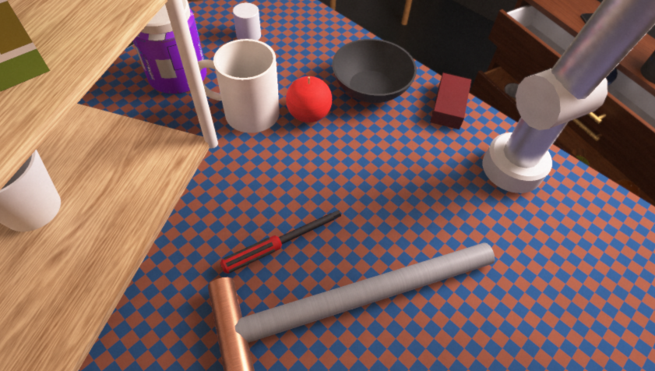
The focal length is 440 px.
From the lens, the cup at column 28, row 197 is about 44.5cm away.
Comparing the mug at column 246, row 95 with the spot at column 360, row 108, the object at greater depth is the spot at column 360, row 108.
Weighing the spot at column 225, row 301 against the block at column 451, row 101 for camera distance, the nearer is the spot at column 225, row 301.
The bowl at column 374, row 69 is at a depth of 66.9cm.
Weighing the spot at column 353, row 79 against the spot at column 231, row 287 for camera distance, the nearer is the spot at column 231, row 287.
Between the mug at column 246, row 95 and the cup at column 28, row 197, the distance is 25.6cm.
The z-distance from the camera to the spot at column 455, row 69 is 205.9cm.
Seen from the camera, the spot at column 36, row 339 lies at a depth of 42.2cm.
